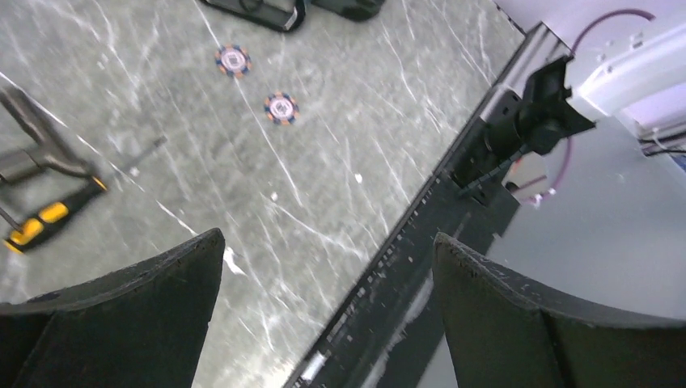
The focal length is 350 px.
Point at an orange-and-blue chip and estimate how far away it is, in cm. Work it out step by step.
Location: (281, 109)
Edges: (264, 108), (298, 108)
Apparent span = 298 − 264 = 34 px
True span ≈ 4.1 cm
Distance = focal length × true span ÷ apparent span = 350 × 4.1 ÷ 34 = 42.2 cm
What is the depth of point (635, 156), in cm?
62.6
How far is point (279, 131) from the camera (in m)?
0.413
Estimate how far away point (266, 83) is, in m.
0.422
